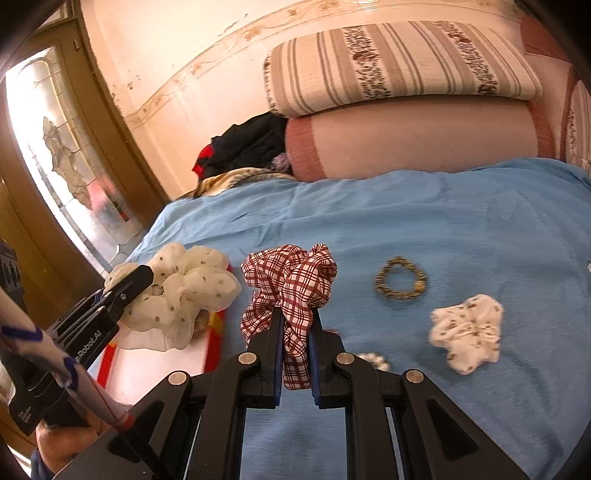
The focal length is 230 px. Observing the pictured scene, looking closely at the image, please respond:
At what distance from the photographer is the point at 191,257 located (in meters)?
0.191

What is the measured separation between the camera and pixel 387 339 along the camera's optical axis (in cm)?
20.7

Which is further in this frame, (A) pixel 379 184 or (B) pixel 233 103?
(B) pixel 233 103

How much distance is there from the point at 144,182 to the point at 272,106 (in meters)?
0.919

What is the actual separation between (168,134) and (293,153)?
0.811m

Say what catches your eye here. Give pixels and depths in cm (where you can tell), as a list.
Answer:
- cream scrunchie [184,292]: 15.7 cm
- red-and-white plaid scrunchie [287,281]: 10.3 cm
- white floral scrunchie [467,332]: 13.3 cm
- gold beaded bracelet [401,279]
- blue bedsheet [443,222]: 28.5 cm

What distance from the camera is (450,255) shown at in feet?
0.777

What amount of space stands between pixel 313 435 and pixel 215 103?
1064mm

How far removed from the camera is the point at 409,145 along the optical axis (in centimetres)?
42.8

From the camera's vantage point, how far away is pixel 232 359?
0.073 metres

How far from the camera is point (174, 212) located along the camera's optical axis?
676 millimetres

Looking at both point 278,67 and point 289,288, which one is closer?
point 289,288

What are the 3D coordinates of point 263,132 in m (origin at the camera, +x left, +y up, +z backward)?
(0.093, 0.403, -0.664)

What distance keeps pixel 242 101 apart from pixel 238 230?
625 millimetres

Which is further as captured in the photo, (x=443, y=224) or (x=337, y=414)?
(x=443, y=224)

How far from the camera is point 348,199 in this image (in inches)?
16.84

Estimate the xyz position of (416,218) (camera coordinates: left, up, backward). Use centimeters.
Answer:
(-19.5, 5.7, -31.1)

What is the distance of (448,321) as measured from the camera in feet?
0.510
